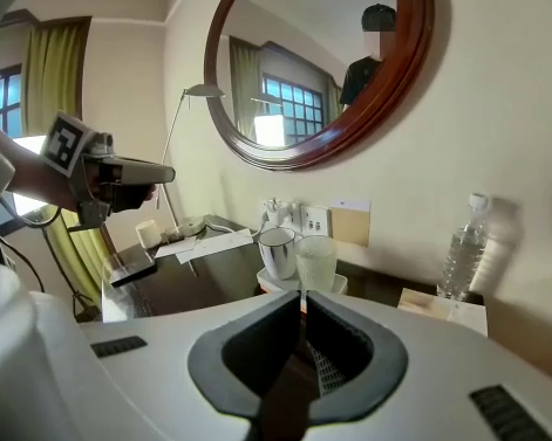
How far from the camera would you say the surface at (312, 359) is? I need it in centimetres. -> 24.8 centimetres or so.
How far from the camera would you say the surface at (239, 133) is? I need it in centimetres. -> 56.5 centimetres or so.
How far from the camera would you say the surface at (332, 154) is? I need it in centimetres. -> 34.9 centimetres or so.
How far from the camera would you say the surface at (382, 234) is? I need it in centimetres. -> 35.4 centimetres or so.
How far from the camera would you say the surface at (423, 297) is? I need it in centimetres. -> 26.0 centimetres or so.
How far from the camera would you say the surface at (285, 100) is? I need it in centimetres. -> 39.9 centimetres or so.
